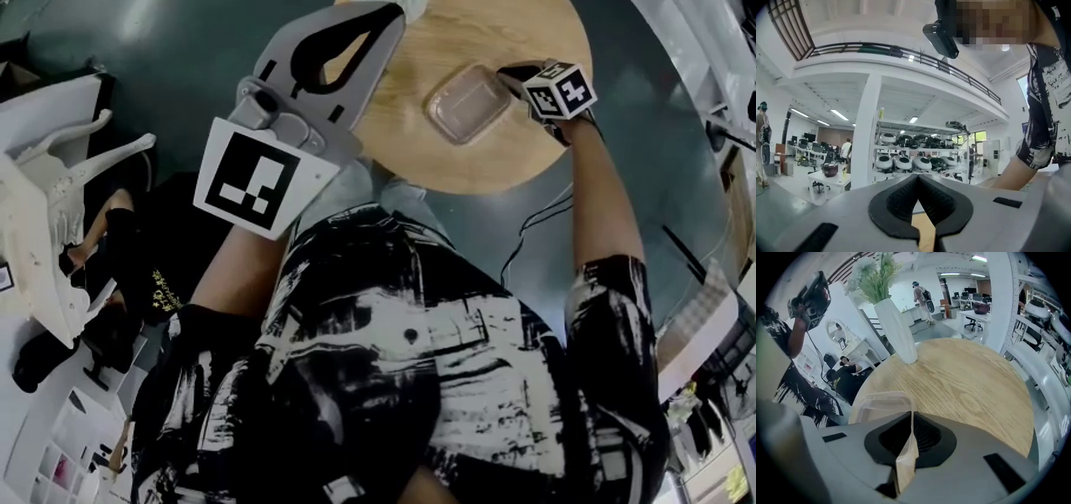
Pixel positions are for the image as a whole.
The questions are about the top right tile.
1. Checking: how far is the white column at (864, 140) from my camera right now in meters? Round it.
1.1
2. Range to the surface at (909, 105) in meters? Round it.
3.0
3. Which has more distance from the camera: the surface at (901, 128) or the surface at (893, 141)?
surface at (901, 128)
